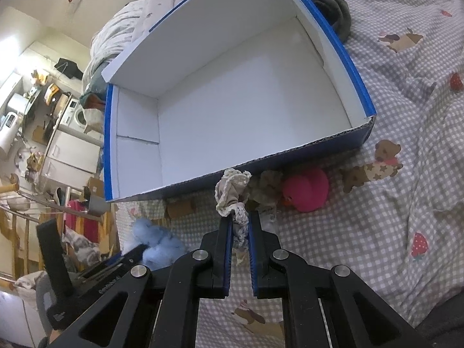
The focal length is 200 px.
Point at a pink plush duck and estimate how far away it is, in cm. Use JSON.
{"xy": [306, 190], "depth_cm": 18.5}
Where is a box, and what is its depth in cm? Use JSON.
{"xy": [242, 78], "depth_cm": 27.6}
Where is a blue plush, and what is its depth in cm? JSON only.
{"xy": [165, 248], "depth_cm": 23.0}
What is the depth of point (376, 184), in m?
0.152
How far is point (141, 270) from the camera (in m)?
0.063
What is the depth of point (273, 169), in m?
0.207
